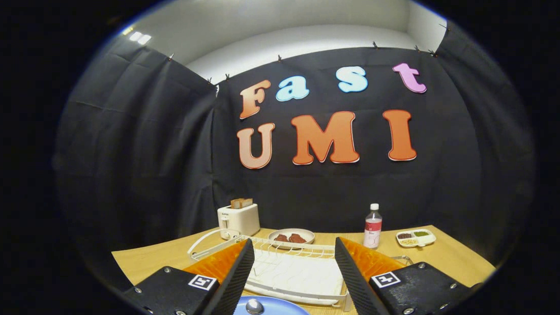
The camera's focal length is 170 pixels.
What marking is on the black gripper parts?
Square black-and-white coded markers
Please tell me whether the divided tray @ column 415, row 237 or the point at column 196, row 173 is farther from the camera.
The point at column 196, row 173 is further.
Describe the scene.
A wide fisheye view shows a light wooden table with a toaster, a plate of food, a bottle, a small divided dish and a wire rack on it. Black curtains hang behind the table, with large colourful letters on them. Two black and orange gripper fingers reach in from the bottom edge.
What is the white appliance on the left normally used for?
Toasting bread
